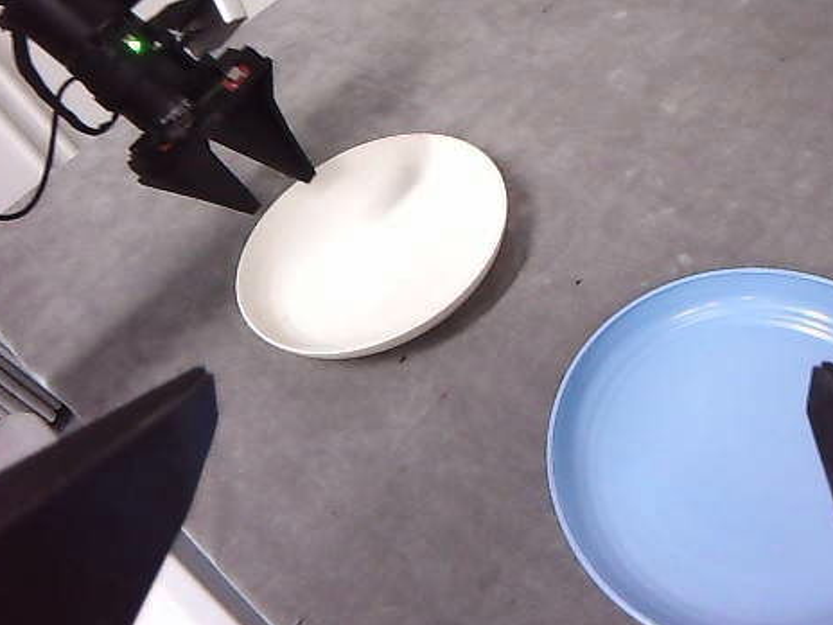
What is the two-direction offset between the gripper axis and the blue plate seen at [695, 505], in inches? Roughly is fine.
3 in right; 8 in down
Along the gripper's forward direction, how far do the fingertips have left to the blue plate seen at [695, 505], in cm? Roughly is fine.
21 cm
